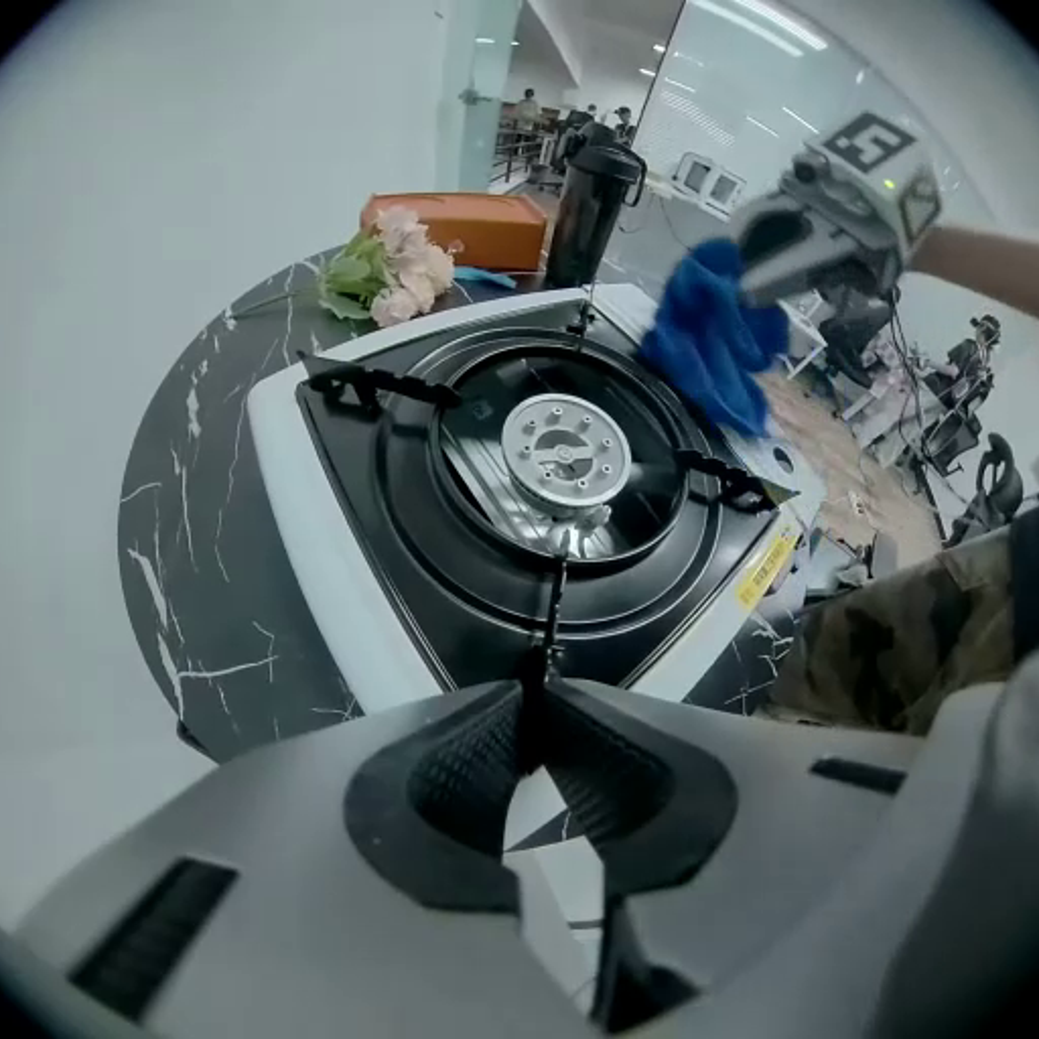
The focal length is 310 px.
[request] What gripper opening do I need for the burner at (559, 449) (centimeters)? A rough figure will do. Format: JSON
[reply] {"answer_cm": 7}
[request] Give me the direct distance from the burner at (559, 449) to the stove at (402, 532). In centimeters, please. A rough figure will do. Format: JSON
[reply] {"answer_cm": 8}
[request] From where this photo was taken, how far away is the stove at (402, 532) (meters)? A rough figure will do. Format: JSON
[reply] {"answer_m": 0.12}
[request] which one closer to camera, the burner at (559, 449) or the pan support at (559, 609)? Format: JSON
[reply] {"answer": "pan support"}
